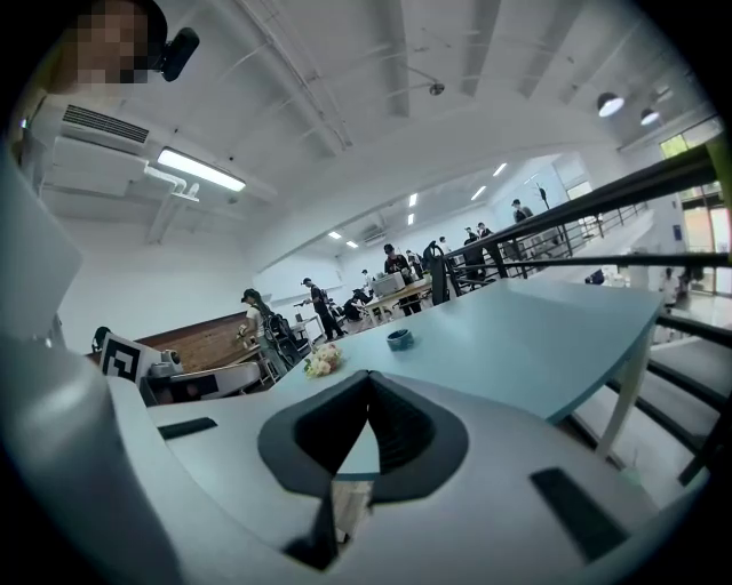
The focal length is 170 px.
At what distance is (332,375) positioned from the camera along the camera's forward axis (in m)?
0.557

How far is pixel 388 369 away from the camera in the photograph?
0.465 m

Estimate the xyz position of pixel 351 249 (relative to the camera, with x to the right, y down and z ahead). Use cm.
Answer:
(-49.4, -129.5, 562.8)

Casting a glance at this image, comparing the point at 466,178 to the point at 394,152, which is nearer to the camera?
the point at 394,152

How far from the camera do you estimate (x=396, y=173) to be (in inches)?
97.77

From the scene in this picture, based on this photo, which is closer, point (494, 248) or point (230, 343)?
point (494, 248)

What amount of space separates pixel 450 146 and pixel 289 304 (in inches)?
194.46

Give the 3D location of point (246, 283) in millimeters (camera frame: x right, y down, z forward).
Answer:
(-2501, -100, 3188)

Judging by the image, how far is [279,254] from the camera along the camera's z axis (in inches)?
121.44

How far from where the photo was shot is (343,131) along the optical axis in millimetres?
2184

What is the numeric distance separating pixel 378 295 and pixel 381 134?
9.198 feet

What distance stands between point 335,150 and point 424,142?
4.953 feet

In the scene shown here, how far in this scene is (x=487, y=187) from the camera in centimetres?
424.0

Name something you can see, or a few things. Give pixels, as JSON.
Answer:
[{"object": "tape", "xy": [398, 337]}]

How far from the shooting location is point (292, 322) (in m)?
4.267

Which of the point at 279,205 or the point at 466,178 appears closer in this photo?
the point at 279,205

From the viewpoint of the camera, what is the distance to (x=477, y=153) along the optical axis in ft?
7.072

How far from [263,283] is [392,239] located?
383.3cm
